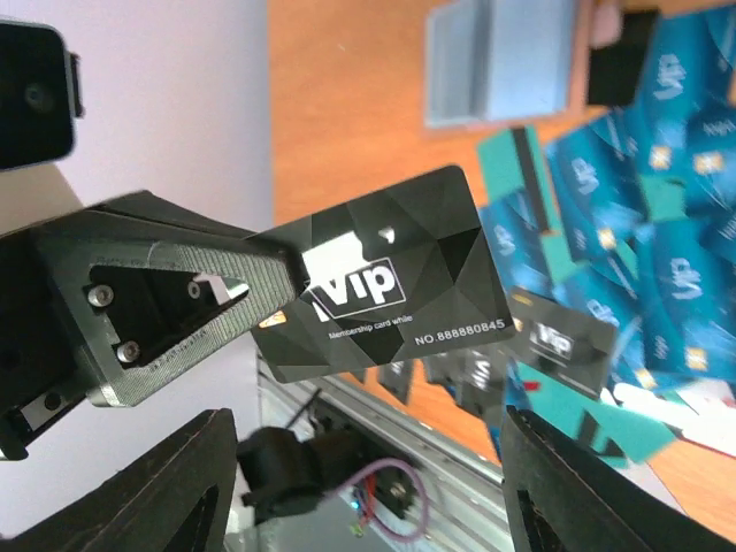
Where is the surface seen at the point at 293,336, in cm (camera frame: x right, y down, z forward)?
(-2.4, 2.1, 15.1)

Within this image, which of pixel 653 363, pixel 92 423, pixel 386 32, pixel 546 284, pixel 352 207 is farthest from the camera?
pixel 92 423

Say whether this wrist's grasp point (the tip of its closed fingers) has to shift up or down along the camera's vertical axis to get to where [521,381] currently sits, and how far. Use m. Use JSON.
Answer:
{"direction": "down", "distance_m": 0.049}

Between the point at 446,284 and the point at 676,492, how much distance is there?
24.4 centimetres

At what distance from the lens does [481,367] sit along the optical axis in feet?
1.237

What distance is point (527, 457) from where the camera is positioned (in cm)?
8.2

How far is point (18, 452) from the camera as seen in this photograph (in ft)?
0.452

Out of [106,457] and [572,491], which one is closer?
[572,491]

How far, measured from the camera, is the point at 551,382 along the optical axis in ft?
1.057

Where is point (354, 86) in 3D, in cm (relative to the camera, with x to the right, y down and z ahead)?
(-1.1, -20.3, 49.2)

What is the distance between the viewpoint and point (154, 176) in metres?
0.664

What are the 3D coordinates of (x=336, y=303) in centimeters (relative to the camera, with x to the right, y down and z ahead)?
(-0.9, 0.9, 14.1)

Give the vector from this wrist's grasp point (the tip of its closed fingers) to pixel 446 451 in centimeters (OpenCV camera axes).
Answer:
(7.7, 13.5, 33.0)

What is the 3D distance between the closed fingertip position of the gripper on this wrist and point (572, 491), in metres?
0.042

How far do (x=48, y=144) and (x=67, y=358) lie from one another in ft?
0.237

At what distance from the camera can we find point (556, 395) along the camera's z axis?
32.0cm

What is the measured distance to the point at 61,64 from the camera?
148 millimetres

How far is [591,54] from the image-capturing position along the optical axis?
0.277 metres

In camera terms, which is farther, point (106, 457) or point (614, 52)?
point (106, 457)

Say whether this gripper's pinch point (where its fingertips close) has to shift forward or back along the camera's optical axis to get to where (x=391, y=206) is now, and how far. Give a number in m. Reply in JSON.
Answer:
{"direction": "forward", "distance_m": 0.027}

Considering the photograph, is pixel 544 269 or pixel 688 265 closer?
pixel 688 265

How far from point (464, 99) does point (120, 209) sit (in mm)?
281

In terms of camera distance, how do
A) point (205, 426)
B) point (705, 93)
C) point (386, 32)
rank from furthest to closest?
point (386, 32), point (705, 93), point (205, 426)

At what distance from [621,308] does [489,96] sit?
0.578 feet

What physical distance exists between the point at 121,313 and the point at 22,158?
0.192 ft

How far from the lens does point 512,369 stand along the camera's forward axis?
1.150ft

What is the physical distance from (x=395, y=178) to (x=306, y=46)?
24.9 cm
